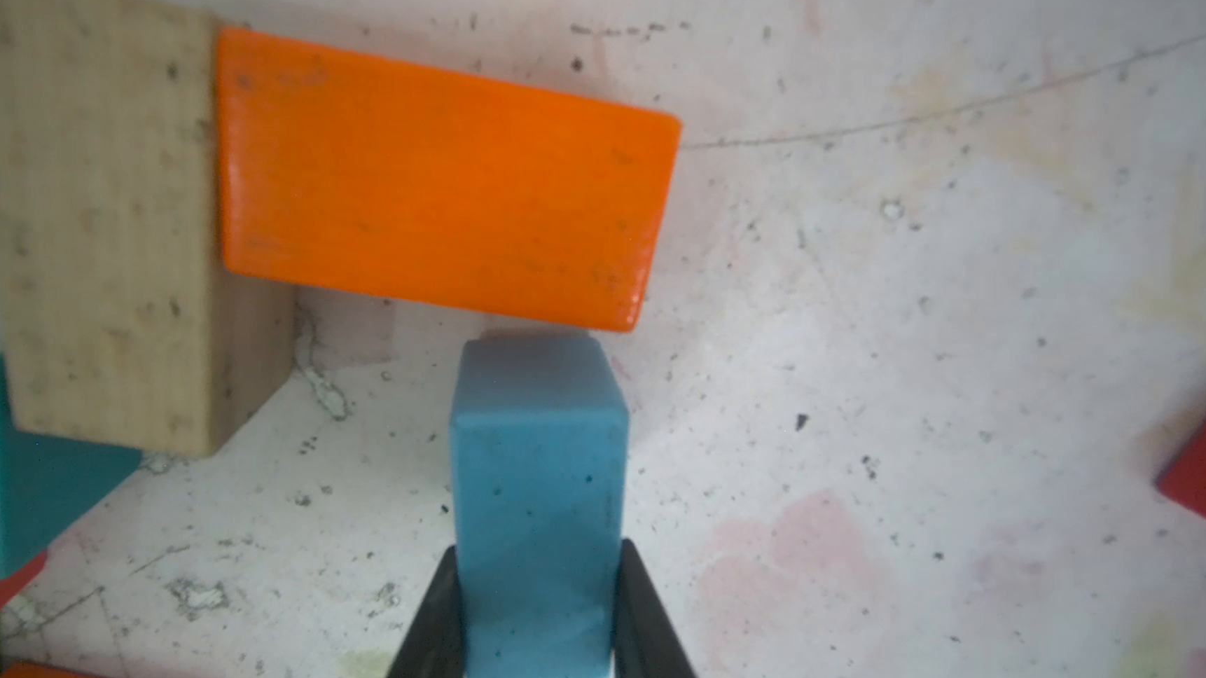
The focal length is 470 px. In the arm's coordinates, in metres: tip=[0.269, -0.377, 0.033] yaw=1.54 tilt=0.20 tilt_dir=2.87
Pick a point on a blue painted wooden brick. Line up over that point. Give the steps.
Blue painted wooden brick: pixel (535, 521)
Where the gripper would land: (536, 506)
Offset right in the image ≈ -0.001 m
Offset up in the image ≈ 0.023 m, ignoring height (the point only appears below the landing spot because of the viewpoint)
Image right, in the arm's axes = (cos(yaw), sin(yaw)) = (cos(1.54), sin(1.54)) = (0.031, 1.000)
Image up, in the arm's axes = (-sin(yaw), cos(yaw)) = (-1.000, 0.031)
Move = offset right × image right + offset up × image up = -0.001 × (0.031, 1.000) + 0.023 × (-1.000, 0.031) = (-0.023, 0.000) m
Target = tip + move = (0.269, -0.377) + (-0.023, 0.000) = (0.246, -0.377) m
Distance to move = √((-0.023)² + 0.000²) = 0.023 m
Lined up already (within 0.02 m)? 0.023 ≥ 0.02, so no
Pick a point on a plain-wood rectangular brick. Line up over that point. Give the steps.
Plain-wood rectangular brick: pixel (95, 200)
Where the gripper would land: (536, 506)
Offset right in the image ≈ -0.058 m
Offset up in the image ≈ 0.070 m
Image right, in the arm's axes = (cos(yaw), sin(yaw)) = (cos(1.54), sin(1.54)) = (0.031, 1.000)
Image up, in the arm's axes = (-sin(yaw), cos(yaw)) = (-1.000, 0.031)
Move = offset right × image right + offset up × image up = -0.058 × (0.031, 1.000) + 0.070 × (-1.000, 0.031) = (-0.072, -0.056) m
Target = tip + move = (0.269, -0.377) + (-0.072, -0.056) = (0.197, -0.433) m
Distance to move = √((-0.072)² + (-0.056)²) = 0.091 m
Lined up already (within 0.02 m)? 0.091 ≥ 0.02, so no
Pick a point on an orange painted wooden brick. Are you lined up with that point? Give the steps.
Orange painted wooden brick: pixel (445, 181)
Where the gripper would land: (536, 506)
Offset right in the image ≈ -0.012 m
Offset up in the image ≈ 0.073 m
Image right, in the arm's axes = (cos(yaw), sin(yaw)) = (cos(1.54), sin(1.54)) = (0.031, 1.000)
Image up, in the arm's axes = (-sin(yaw), cos(yaw)) = (-1.000, 0.031)
Move = offset right × image right + offset up × image up = -0.012 × (0.031, 1.000) + 0.073 × (-1.000, 0.031) = (-0.073, -0.010) m
Target = tip + move = (0.269, -0.377) + (-0.073, -0.010) = (0.196, -0.387) m
Distance to move = √((-0.073)² + (-0.010)²) = 0.074 m
Lined up (within 0.02 m)? 0.074 ≥ 0.02, so no
